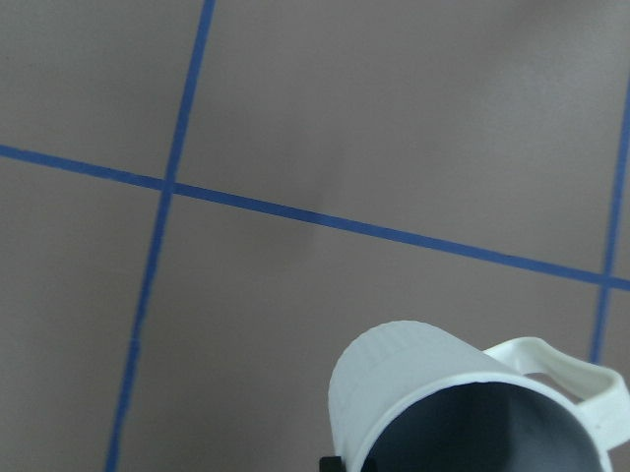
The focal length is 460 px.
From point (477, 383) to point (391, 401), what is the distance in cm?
8.4

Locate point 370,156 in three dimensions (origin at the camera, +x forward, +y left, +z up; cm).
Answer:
(41.1, -4.9, 7.4)

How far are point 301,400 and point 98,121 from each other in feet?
0.996

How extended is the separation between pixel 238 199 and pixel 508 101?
26.0 centimetres

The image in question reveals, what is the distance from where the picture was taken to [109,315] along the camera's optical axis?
0.397 m

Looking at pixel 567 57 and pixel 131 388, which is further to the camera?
pixel 567 57

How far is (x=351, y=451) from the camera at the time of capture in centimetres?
14.3

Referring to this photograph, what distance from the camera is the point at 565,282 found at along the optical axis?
0.412 metres

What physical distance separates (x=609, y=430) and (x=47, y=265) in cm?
41.4

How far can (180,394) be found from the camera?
39.6 cm

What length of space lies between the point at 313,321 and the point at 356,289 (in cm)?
4.7

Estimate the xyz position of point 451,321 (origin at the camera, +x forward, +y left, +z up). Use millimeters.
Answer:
(407, -121, -73)

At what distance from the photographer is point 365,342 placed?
19.7 cm

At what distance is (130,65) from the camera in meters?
0.407

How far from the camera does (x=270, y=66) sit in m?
0.411

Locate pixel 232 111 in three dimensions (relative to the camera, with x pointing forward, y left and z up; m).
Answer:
(0.408, 0.074, 0.113)

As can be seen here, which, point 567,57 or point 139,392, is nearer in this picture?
point 139,392

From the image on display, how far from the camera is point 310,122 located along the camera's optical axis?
410 millimetres

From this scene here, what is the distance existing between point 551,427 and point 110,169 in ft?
1.240

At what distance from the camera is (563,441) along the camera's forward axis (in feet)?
0.537
